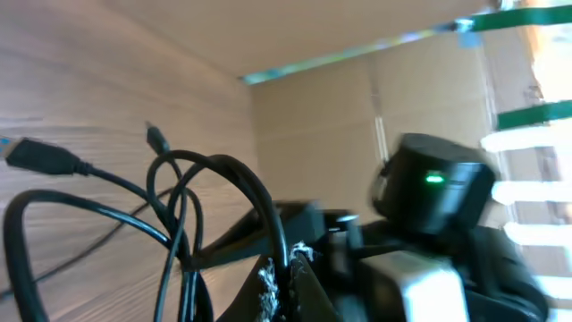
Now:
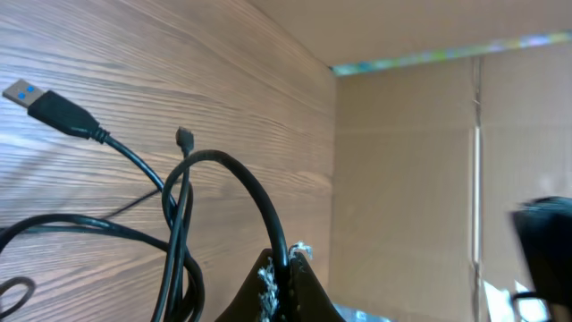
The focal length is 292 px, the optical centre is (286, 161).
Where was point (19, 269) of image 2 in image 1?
out of view
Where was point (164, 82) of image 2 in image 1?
[44, 119]
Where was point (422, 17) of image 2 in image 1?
[312, 24]
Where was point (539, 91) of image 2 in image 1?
[420, 80]
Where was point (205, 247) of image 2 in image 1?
[126, 287]
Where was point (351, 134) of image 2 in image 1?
[272, 140]
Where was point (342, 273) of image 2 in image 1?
hidden
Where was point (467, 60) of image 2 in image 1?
[361, 58]
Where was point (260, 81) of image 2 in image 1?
[164, 102]
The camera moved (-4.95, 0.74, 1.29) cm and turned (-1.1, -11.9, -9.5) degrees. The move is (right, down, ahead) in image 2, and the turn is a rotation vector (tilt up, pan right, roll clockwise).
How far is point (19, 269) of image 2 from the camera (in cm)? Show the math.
In image 1: out of view, so can't triangulate
Estimated depth ≈ 32.9 cm
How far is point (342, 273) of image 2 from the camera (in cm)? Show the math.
In image 1: hidden, so can't triangulate
Estimated depth ≈ 100.2 cm
